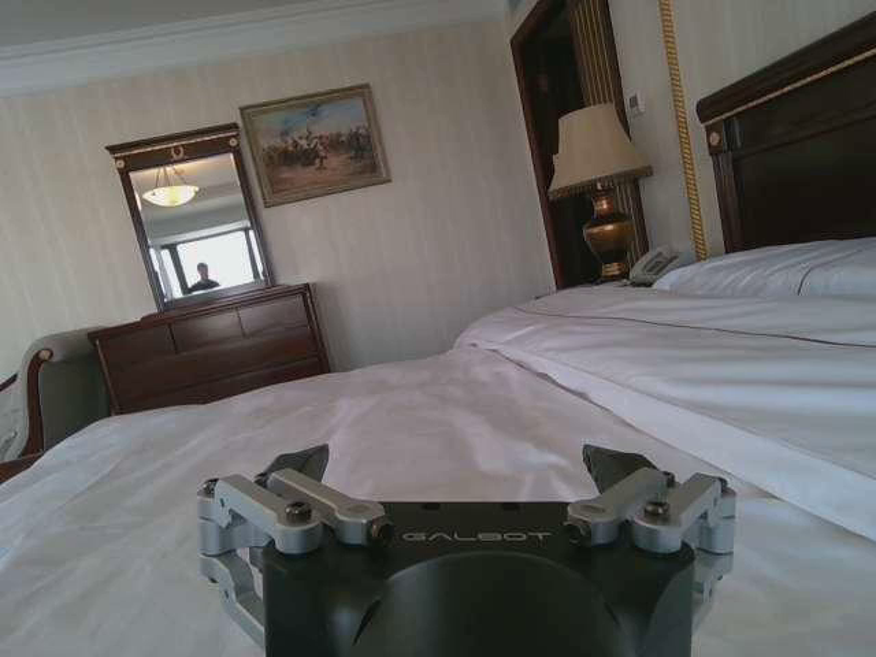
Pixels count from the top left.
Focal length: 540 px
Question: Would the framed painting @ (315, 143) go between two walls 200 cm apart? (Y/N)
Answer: Y.

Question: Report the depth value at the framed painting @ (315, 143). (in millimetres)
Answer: 3234 mm.

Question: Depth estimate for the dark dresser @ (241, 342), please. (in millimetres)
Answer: 2836 mm.

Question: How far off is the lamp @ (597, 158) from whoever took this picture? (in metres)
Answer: 2.102 m.

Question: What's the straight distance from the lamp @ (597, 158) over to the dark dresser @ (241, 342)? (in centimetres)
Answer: 195.9 cm.

